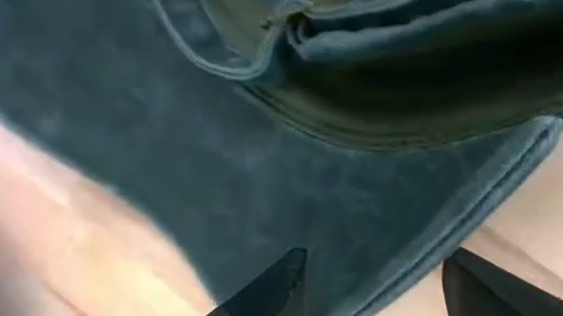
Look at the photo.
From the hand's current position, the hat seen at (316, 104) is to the left.
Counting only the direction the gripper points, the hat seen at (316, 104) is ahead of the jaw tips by 0.05 metres.
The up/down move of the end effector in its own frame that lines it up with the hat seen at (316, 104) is 0.03 metres up.
